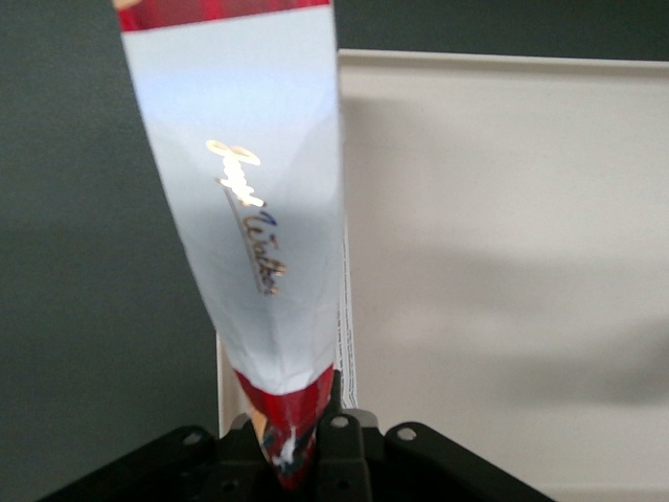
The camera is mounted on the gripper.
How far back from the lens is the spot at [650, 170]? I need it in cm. approx. 23 centimetres
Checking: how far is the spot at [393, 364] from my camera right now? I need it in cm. approx. 25 centimetres
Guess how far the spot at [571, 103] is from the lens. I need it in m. approx. 0.23 metres
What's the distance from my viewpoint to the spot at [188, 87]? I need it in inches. approx. 3 inches
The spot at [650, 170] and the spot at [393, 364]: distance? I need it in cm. approx. 19 centimetres
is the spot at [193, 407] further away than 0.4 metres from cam no
